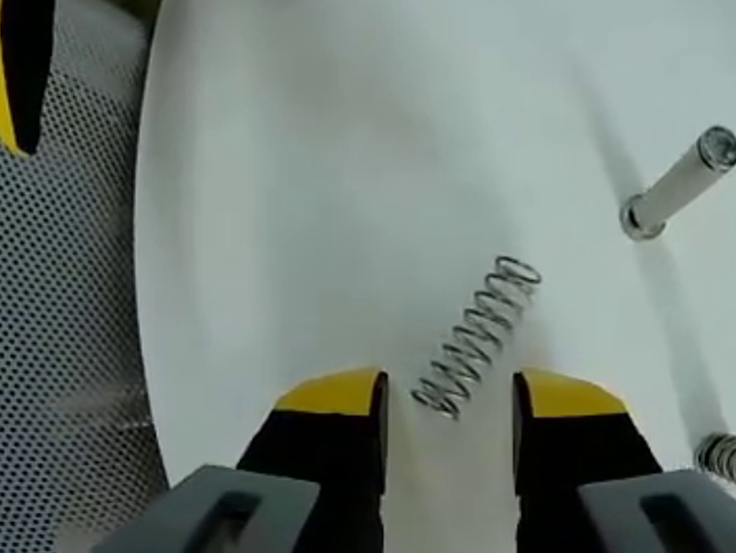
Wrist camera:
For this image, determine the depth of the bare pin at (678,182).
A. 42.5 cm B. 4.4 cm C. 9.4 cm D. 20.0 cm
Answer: C.
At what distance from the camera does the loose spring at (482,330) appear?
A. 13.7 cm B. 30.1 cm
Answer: A.
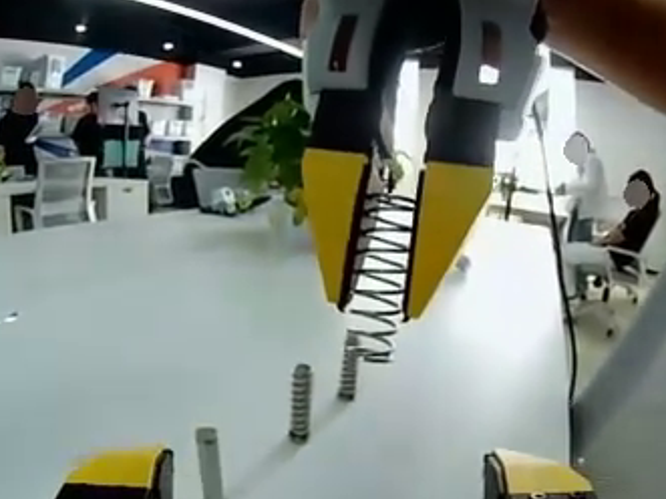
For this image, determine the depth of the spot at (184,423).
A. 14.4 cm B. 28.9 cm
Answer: B.
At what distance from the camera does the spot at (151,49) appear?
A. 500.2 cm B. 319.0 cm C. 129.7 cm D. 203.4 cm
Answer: A.
